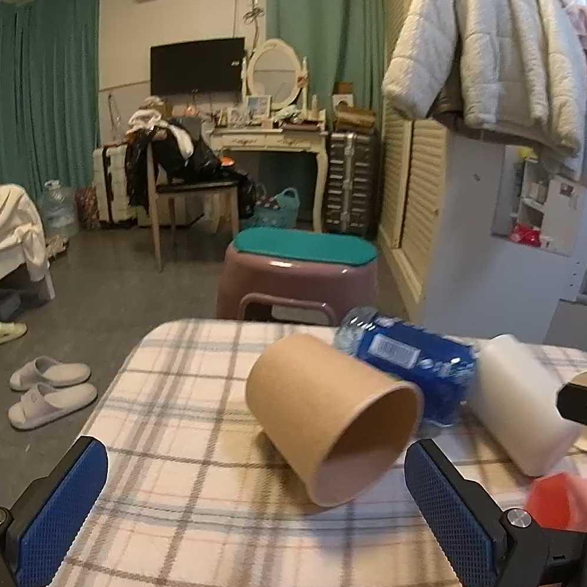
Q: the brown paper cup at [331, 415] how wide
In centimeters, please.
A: It measures about 7.6 centimeters.
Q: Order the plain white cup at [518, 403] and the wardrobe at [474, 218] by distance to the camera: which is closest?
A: The plain white cup.
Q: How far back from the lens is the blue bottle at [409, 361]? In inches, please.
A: The blue bottle at [409, 361] sits about 9.5 inches away.
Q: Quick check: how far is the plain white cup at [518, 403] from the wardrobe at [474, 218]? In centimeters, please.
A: Somewhere around 103.7 centimeters.
